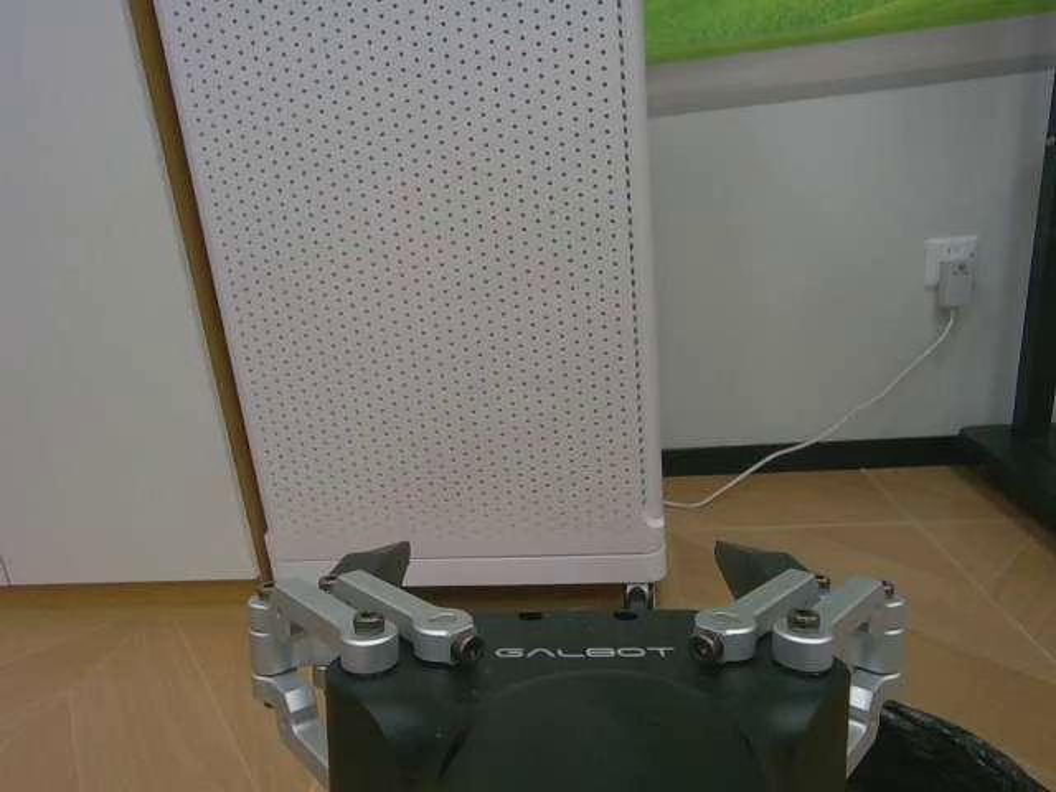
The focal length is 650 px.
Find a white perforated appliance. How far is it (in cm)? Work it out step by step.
Location: (419, 169)
Edge pixels: (219, 298), (651, 280)
Apparent size = √((651 − 219)² + (298 − 280)²) = 432 px
Real size ≈ 53.6 cm
Distance from the camera = focal length × real size / apparent size = 650 × 53.6 / 432 = 80.6 cm
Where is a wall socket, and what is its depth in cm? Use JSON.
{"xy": [944, 248], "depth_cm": 114.0}
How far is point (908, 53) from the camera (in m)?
1.067
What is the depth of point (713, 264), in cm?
120.5
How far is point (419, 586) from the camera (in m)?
0.973
